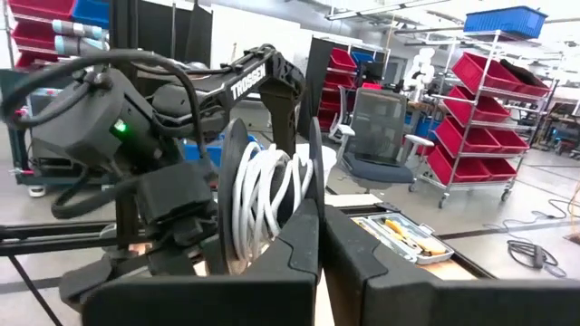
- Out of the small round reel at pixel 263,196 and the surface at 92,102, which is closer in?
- the small round reel at pixel 263,196
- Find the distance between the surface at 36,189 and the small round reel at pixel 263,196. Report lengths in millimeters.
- 2692 millimeters
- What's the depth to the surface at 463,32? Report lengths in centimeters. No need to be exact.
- 303 centimeters
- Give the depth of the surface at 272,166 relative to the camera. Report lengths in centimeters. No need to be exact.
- 12 centimeters
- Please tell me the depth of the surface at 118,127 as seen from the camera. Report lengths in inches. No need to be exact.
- 9 inches
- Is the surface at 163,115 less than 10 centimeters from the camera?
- nope
